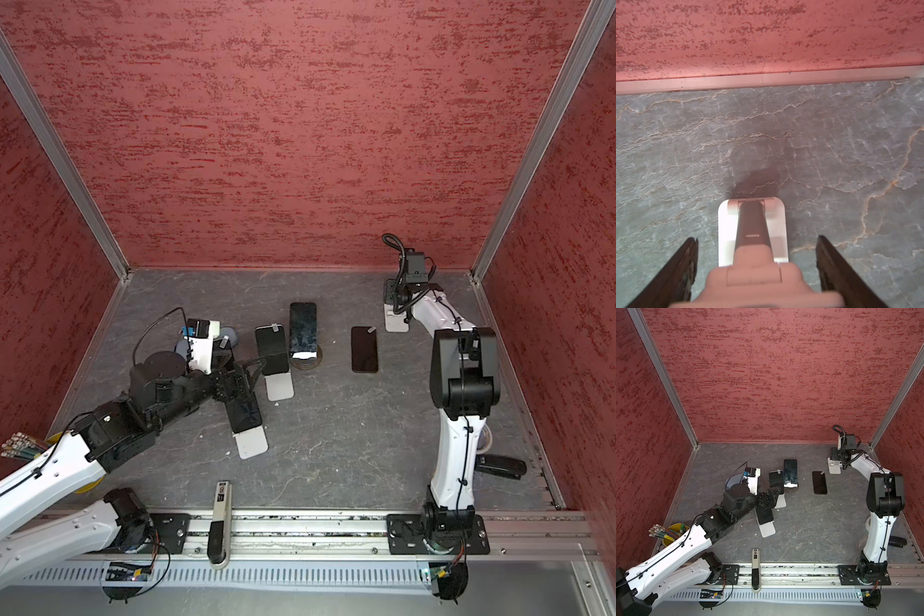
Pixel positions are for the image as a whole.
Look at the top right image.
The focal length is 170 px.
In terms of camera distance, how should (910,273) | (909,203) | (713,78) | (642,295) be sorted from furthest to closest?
1. (713,78)
2. (909,203)
3. (910,273)
4. (642,295)

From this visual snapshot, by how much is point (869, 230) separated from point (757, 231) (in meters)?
0.147

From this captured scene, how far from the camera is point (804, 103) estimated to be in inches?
9.15

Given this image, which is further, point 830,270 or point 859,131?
point 859,131

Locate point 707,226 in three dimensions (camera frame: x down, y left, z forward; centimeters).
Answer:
(7.2, 6.7, 17.8)

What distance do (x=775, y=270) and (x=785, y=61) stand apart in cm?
23.6

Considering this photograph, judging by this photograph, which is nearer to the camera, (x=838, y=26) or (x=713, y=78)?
(x=838, y=26)

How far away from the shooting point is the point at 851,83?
0.248 metres

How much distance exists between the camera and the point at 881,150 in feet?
0.736

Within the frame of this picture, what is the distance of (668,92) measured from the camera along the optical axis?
215 millimetres

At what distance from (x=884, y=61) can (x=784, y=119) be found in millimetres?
184

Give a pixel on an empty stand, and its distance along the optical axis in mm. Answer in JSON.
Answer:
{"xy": [751, 272], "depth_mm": 75}

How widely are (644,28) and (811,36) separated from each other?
18.8cm

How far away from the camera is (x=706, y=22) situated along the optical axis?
0.173 m

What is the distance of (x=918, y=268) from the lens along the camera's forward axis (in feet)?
0.630

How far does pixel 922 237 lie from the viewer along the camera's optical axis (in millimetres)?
201

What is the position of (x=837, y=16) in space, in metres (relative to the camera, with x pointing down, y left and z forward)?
(-0.140, -0.072, 0.193)

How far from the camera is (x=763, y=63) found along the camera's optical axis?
0.785 feet
